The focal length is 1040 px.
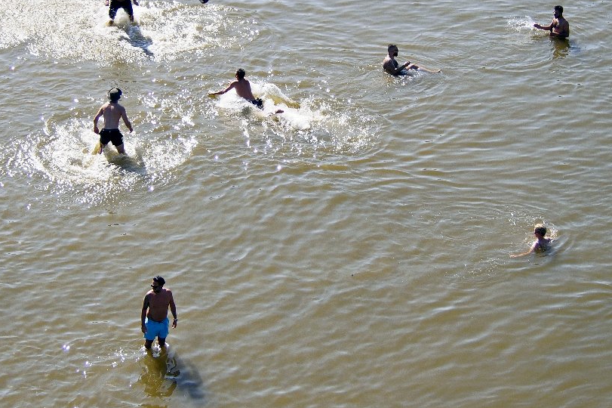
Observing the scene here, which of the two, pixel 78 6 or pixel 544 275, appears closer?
pixel 544 275

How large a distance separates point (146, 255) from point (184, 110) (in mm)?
4311

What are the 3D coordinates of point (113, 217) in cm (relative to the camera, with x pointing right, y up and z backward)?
(-339, -23, -1827)

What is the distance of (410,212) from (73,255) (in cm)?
581

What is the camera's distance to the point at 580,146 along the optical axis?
19621mm

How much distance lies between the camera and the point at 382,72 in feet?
71.1

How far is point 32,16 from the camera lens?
24.2 meters

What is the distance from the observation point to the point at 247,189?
1879cm

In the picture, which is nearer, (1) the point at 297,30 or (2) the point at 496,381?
(2) the point at 496,381

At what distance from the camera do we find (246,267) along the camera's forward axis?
17144 millimetres

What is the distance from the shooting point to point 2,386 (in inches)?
597

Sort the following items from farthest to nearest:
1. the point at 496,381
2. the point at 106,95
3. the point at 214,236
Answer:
the point at 106,95 > the point at 214,236 > the point at 496,381

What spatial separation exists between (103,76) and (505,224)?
30.5ft

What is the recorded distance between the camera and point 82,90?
21.5 metres

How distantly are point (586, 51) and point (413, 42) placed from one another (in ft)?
12.2

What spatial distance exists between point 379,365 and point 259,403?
188 centimetres

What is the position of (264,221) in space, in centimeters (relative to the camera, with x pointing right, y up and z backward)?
(-72, -29, -1809)

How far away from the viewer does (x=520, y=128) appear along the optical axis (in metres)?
20.1

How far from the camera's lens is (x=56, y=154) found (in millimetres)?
19777

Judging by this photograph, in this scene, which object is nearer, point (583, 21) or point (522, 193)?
point (522, 193)

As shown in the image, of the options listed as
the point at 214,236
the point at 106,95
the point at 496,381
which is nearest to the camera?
the point at 496,381

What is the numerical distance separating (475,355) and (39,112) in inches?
409

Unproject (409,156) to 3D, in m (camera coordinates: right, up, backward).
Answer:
(1.94, 0.89, -19.44)
